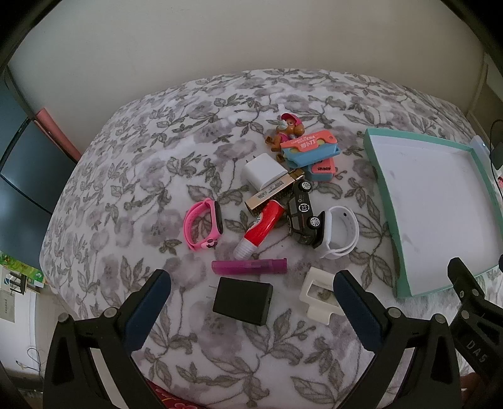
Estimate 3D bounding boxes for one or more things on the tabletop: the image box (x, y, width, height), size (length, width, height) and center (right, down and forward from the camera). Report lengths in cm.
black toy car: [286, 179, 38, 68], [6.7, 3.6, 3.2], [5.7, 1.2, 20.4] cm
white watch: [315, 205, 44, 55], [6.5, 4.3, 3.0], [9.4, 2.8, 18.7] cm
red tube: [234, 200, 51, 60], [7.3, 1.8, 2.2], [0.9, 3.2, 21.0] cm
pink wristband: [183, 198, 40, 53], [6.0, 5.0, 1.8], [-6.0, 2.5, 23.2] cm

